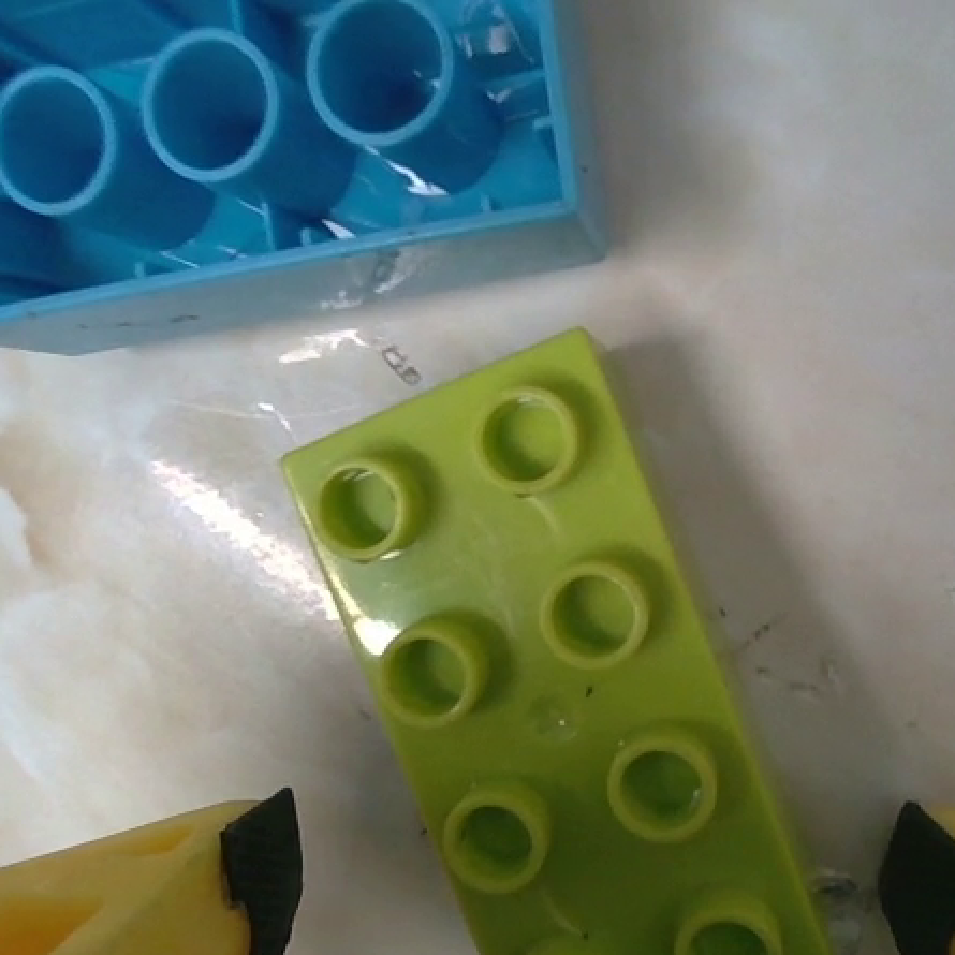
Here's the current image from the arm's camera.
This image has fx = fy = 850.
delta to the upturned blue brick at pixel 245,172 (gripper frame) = Left by 1.2 in / up by 2.7 in / forward by 0.5 in.
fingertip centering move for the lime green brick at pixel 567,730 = Left by 0.1 in / up by 0.8 in.
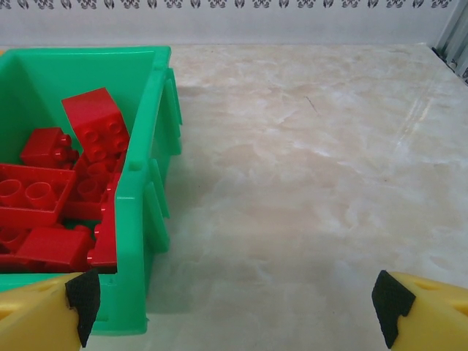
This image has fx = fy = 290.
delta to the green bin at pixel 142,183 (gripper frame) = Left by 1.6 in / up by 0.7 in / forward by 1.7 in.
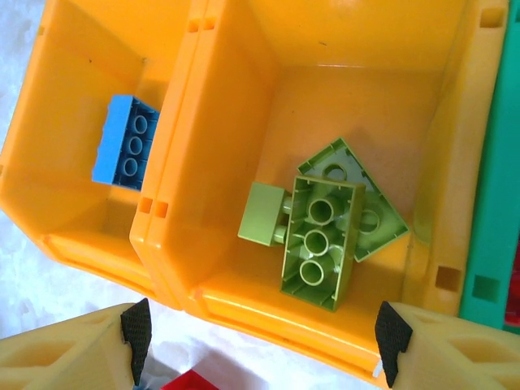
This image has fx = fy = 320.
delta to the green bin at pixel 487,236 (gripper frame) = Right by 2.7 in / up by 0.8 in / forward by 0.5 in.
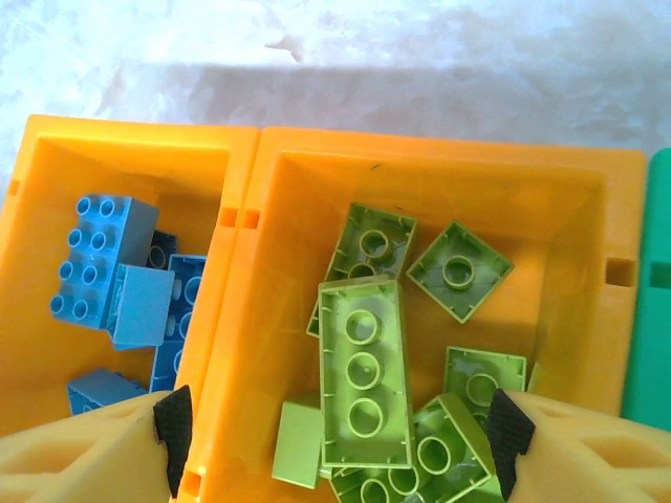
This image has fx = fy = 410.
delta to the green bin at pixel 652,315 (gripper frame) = Right by 3.3 in / up by 0.4 in / forward by 0.8 in.
